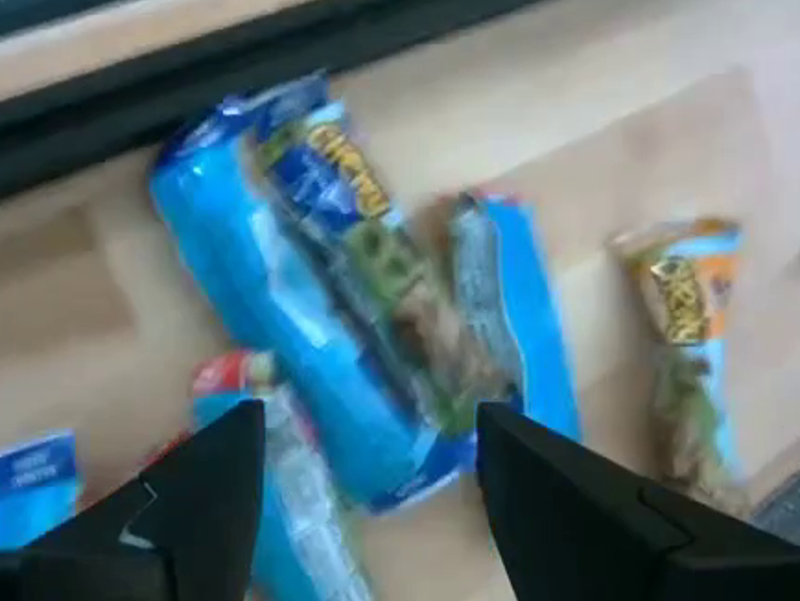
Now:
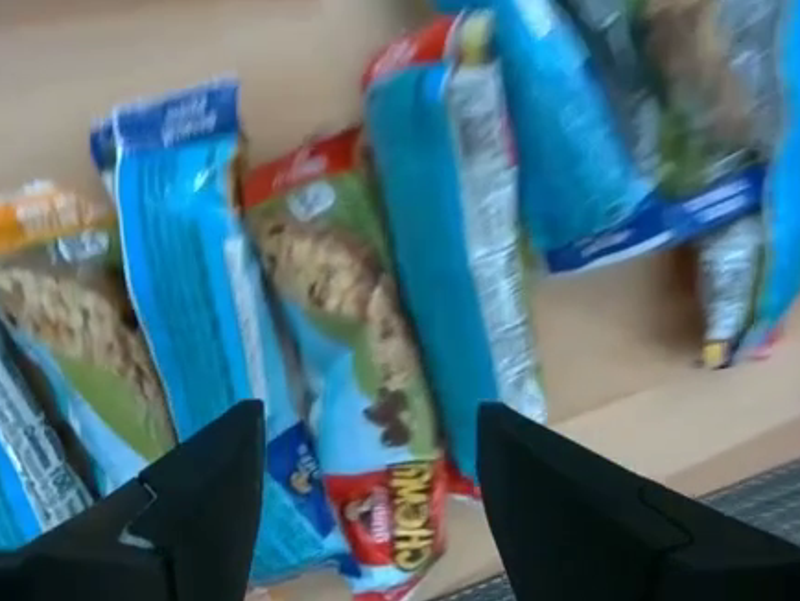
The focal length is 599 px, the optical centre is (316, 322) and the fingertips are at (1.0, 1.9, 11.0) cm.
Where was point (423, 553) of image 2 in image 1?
out of view
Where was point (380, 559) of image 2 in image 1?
out of view
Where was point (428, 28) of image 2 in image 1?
[226, 361]
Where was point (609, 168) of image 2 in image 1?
[396, 433]
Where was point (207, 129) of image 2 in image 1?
[50, 475]
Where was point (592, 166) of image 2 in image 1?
[382, 435]
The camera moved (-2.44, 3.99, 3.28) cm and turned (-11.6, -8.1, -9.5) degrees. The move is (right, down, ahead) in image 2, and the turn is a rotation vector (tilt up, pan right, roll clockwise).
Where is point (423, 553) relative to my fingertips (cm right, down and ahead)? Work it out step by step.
Same point in image 1: out of view, so can't triangulate
Depth: about 16.0 cm
Right of the camera = (x - centre x) * depth / focal length = (423 - 316) * 16.0 / 599 = 2.9 cm
Down from the camera = (y - centre y) * depth / focal length = (553 - 322) * 16.0 / 599 = 6.2 cm
Offset = (right, down, depth) - fingertips = (2.9, 6.2, 16.0) - (1.0, 1.9, 11.0) = (1.9, 4.3, 5.0) cm
Would the fingertips close on that exact spot? no
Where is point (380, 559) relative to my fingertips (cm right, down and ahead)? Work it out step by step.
Same point in image 1: out of view, so can't triangulate
Depth: about 15.9 cm
Right of the camera = (x - centre x) * depth / focal length = (380 - 316) * 15.9 / 599 = 1.7 cm
Down from the camera = (y - centre y) * depth / focal length = (559 - 322) * 15.9 / 599 = 6.3 cm
Offset = (right, down, depth) - fingertips = (1.7, 6.3, 15.9) - (1.0, 1.9, 11.0) = (0.7, 4.4, 4.9) cm
Would the fingertips close on that exact spot? no
